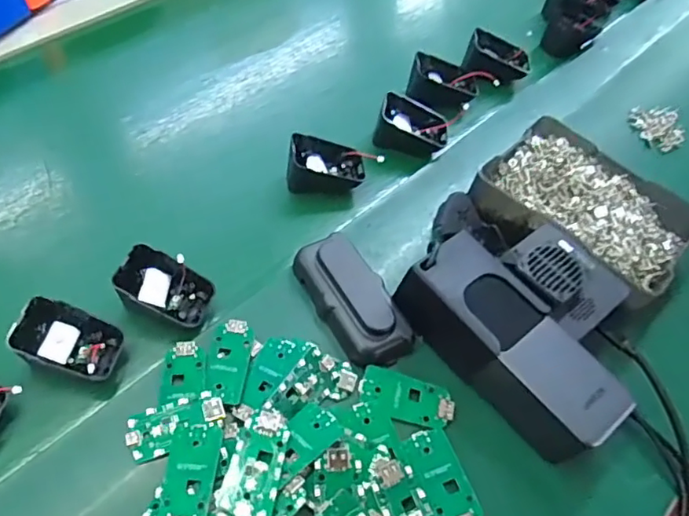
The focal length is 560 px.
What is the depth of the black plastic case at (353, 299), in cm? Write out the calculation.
Edge pixels: (317, 240), (391, 364)
True size ≈ 10.8 cm
Size in the image = √((391 − 317)² + (364 − 240)²) = 144 px
Distance = focal length × true size / size in the image = 560 × 10.8 / 144 = 42.0 cm
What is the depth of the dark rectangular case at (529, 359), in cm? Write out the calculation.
Edge pixels: (422, 259), (604, 441)
True size ≈ 17.5 cm
Size in the image = √((604 − 422)² + (441 − 259)²) = 257 px
Distance = focal length × true size / size in the image = 560 × 17.5 / 257 = 38.1 cm
